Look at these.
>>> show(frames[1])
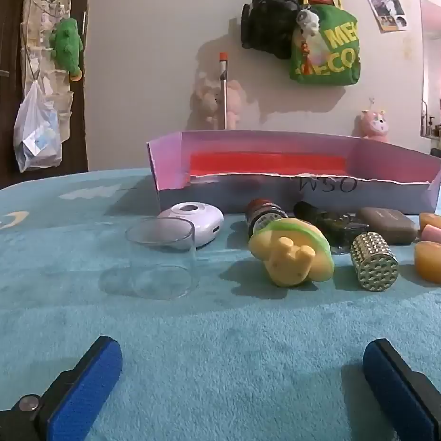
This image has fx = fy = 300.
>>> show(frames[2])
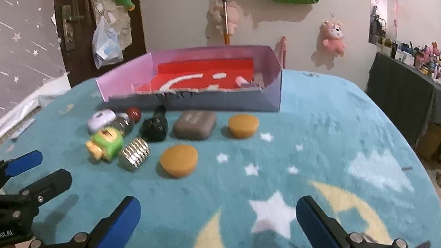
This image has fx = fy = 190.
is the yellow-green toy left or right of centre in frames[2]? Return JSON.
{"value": "left"}
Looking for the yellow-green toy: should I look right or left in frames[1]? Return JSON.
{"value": "right"}
